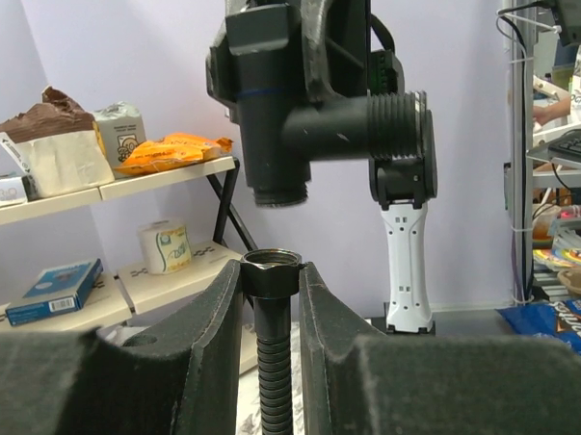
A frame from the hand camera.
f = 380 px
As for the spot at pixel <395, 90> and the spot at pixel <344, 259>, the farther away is the spot at pixel <344, 259>.
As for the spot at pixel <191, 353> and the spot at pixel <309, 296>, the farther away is the spot at pixel <309, 296>.
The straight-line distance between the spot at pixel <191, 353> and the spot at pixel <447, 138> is 32.3 inches.
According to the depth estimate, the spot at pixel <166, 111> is 34.5 inches from the camera.
